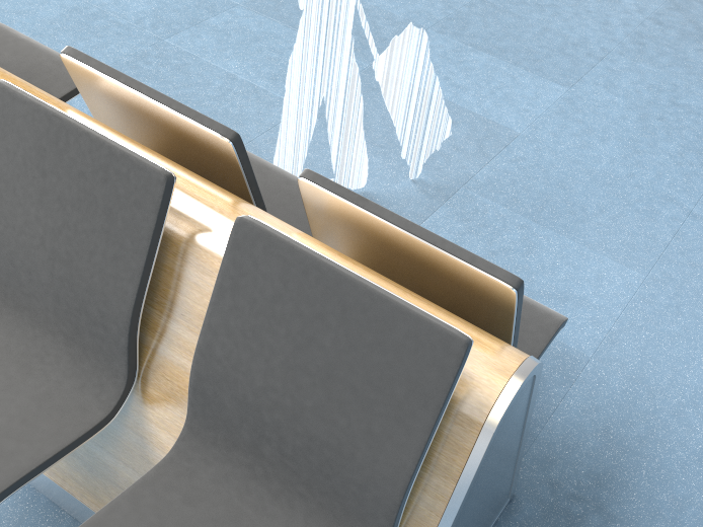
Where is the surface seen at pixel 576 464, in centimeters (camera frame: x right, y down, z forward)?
(61, 55, 241)

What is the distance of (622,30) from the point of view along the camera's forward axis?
4.48m

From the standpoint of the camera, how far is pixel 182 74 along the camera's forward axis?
12.1 feet

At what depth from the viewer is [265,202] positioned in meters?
2.47

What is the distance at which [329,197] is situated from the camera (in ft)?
5.69

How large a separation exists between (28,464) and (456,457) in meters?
0.84

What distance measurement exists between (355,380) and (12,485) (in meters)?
0.70

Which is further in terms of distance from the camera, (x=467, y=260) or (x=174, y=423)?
(x=174, y=423)

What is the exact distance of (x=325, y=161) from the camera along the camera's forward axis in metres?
3.34

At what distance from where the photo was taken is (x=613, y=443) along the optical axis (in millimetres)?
2486

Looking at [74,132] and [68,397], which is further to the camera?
[68,397]

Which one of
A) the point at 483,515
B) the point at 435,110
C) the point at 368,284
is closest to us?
the point at 368,284

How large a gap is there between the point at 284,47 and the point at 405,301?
2.65 metres

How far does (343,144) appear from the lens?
3050 millimetres

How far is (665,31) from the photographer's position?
4534mm

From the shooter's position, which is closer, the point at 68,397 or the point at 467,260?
the point at 467,260

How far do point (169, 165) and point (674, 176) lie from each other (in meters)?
2.34

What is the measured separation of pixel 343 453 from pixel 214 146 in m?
0.70

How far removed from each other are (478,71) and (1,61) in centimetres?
202

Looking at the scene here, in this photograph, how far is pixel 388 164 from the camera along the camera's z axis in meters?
3.37

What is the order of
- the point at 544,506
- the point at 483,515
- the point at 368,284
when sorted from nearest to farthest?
the point at 368,284
the point at 483,515
the point at 544,506

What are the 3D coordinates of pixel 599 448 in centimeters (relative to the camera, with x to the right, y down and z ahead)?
(69, 51, 247)

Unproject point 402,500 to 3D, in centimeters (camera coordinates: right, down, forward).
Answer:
(9, 42, 157)
